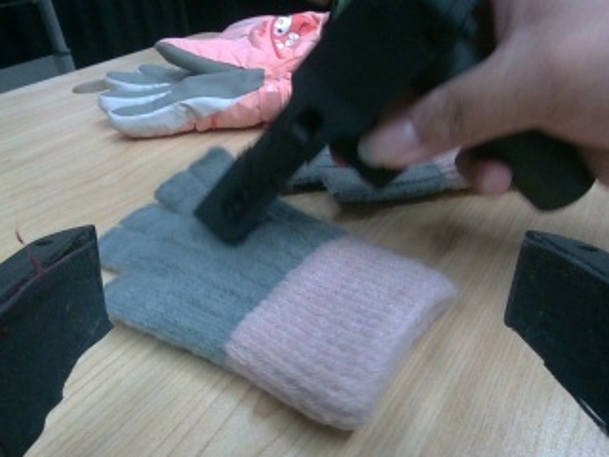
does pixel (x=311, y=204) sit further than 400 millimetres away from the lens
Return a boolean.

False

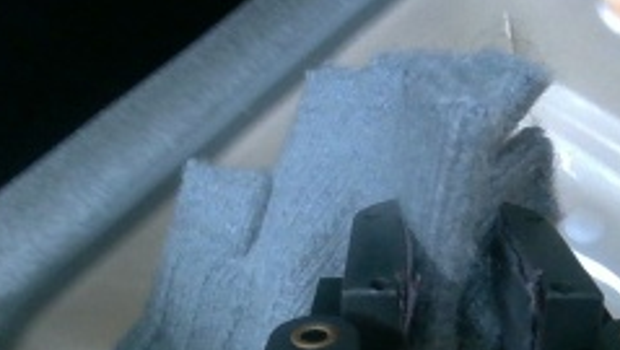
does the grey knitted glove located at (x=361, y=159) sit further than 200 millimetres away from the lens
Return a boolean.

False

